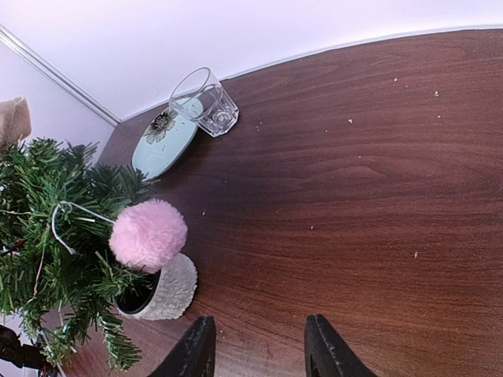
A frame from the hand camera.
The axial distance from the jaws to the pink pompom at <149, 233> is 7.8 cm.
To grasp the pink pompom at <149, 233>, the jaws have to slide left.
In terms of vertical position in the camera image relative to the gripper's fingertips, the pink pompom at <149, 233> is further up.
